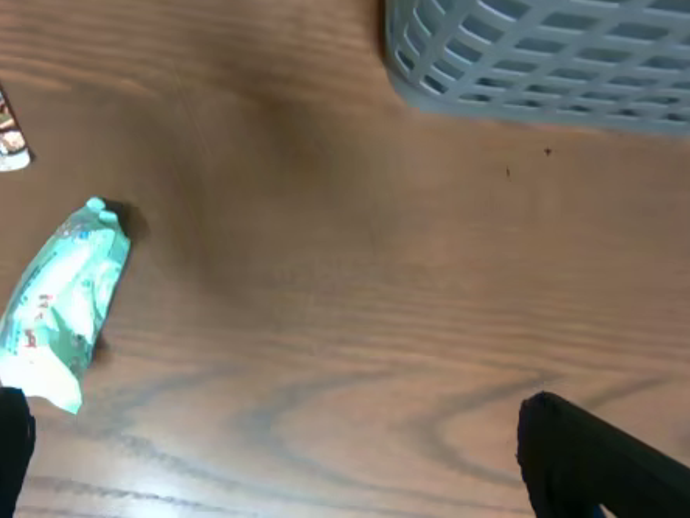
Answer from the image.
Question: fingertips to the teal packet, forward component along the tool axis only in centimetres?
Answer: 15.8

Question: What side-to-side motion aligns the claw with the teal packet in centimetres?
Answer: left by 11.5

